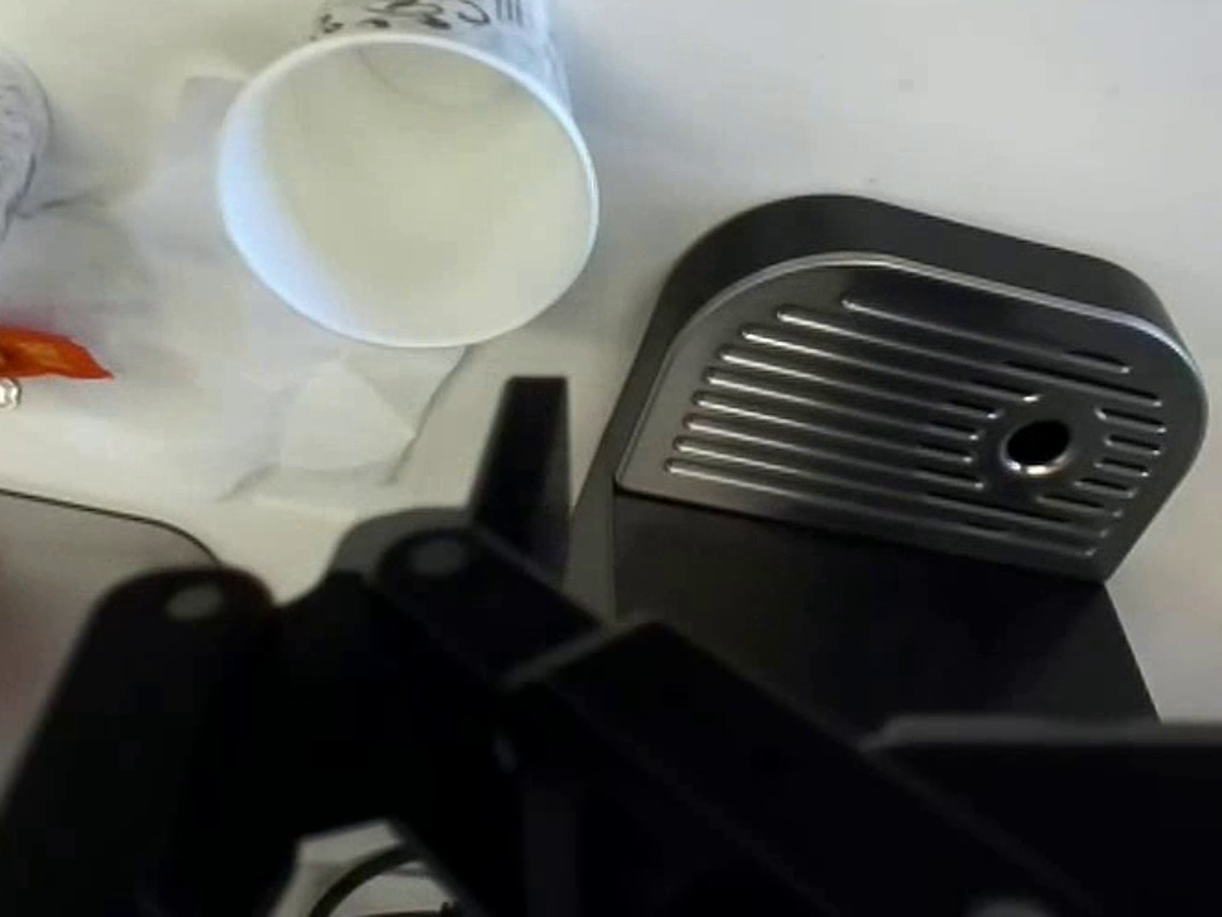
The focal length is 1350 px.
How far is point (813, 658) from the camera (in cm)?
45.4
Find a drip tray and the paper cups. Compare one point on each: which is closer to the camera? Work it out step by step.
Drip tray: at (905, 396), depth ≈ 46.4 cm
Paper cups: at (416, 157), depth ≈ 38.3 cm
Compare the depths: 38.3 < 46.4
Closer to the camera: paper cups
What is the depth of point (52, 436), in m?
0.499
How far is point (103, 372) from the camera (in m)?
0.462
